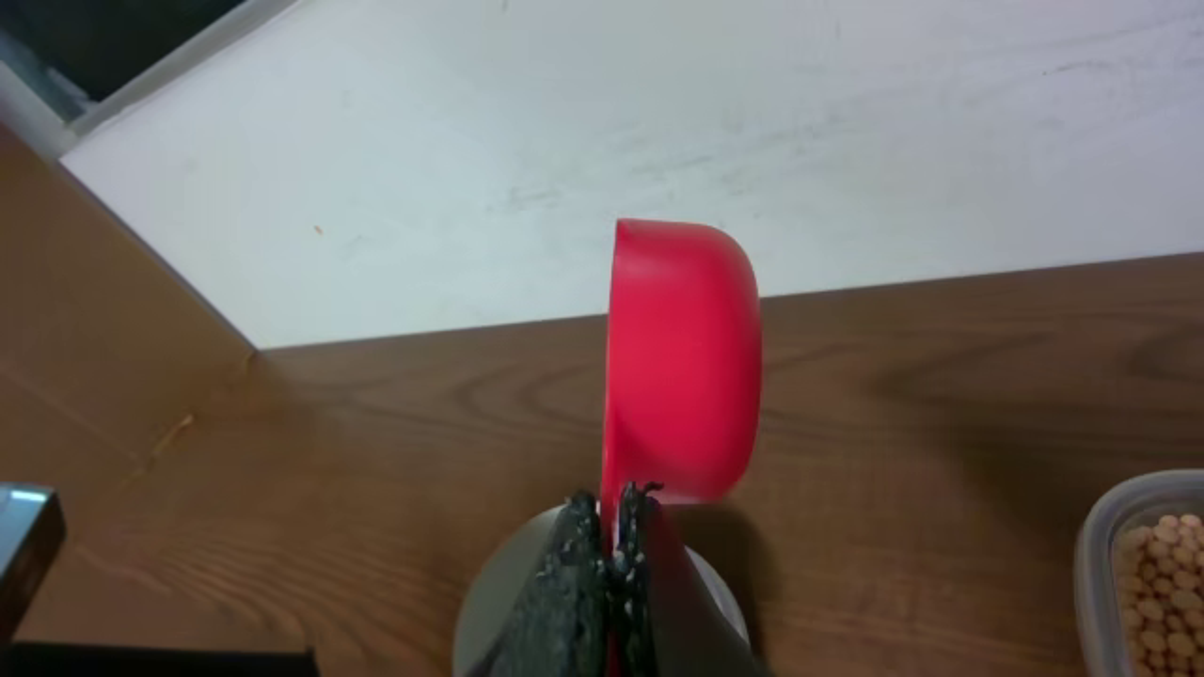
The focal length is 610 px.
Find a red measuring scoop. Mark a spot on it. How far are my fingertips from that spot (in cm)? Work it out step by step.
Where the fingertips would meet: at (594, 559), depth ≈ 9.5 cm
Red measuring scoop: at (683, 335), depth ≈ 10.2 cm
Forward = object depth - fingertip depth = 10.2 - 9.5 = 0.7 cm
Right of the fingertips ≈ 1.5 cm
Down from the fingertips ≈ -3.5 cm
Distance = sqrt(forward^2 + right^2 + down^2) = sqrt(0.7^2 + 1.5^2 + (-3.5)^2) = 3.9 cm
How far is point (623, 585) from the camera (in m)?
0.07
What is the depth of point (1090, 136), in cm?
36.8
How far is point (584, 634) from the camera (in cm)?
6.3
